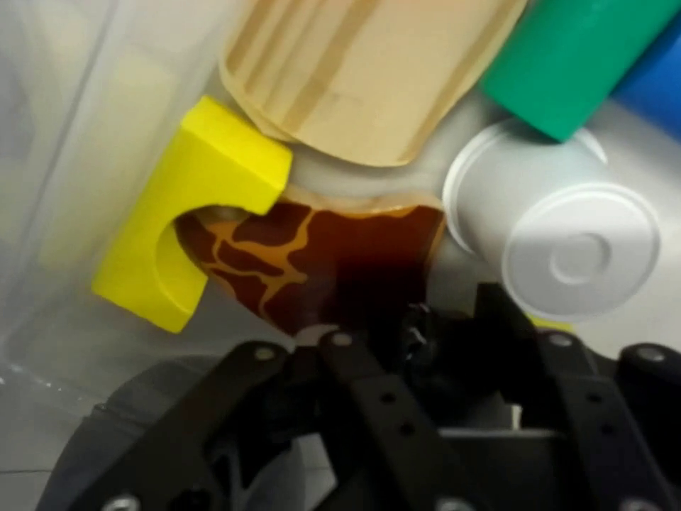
From where this photo was taken, how far away is the small white cup in cm? Digits only.
13.4
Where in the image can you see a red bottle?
not found
